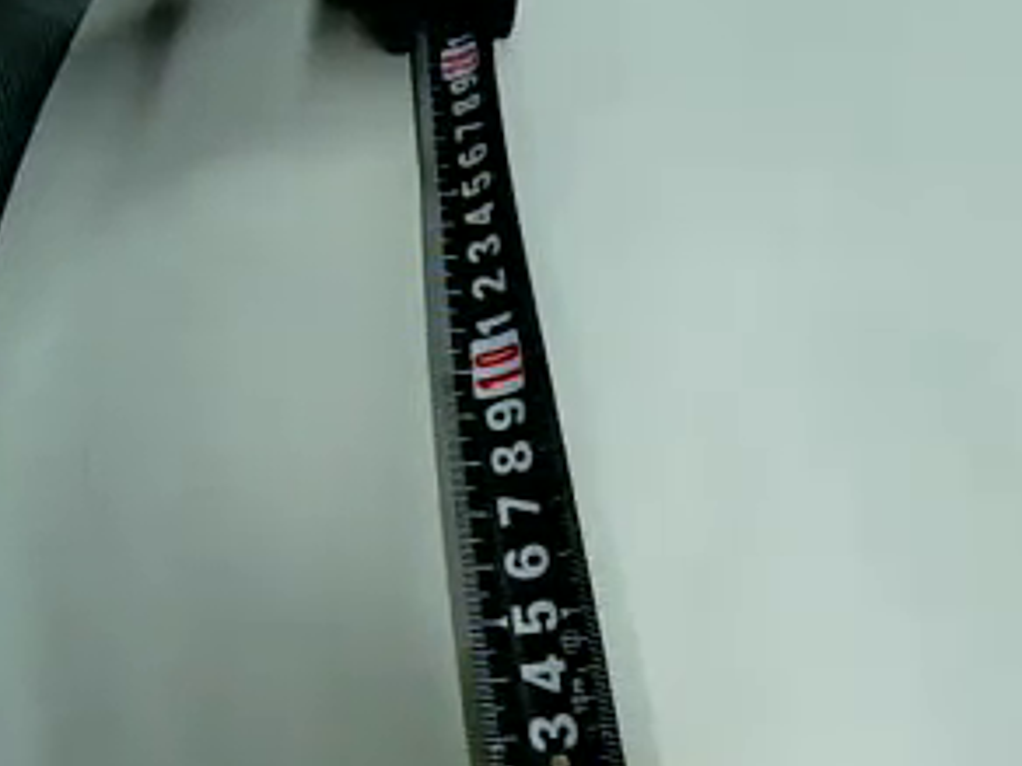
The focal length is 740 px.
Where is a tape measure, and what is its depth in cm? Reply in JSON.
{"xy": [540, 687], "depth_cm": 11.5}
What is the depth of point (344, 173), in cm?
16.7
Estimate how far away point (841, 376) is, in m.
0.151
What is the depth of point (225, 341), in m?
0.154
